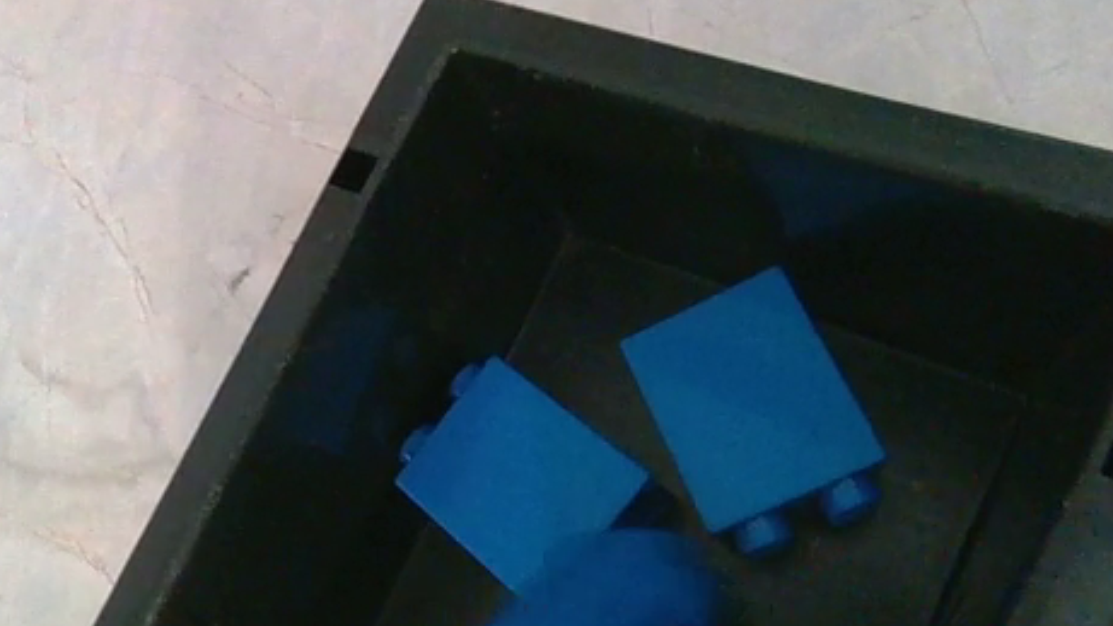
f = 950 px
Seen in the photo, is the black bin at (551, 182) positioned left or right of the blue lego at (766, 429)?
Left
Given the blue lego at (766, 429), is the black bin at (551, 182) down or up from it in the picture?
Up
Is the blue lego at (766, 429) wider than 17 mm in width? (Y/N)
Y
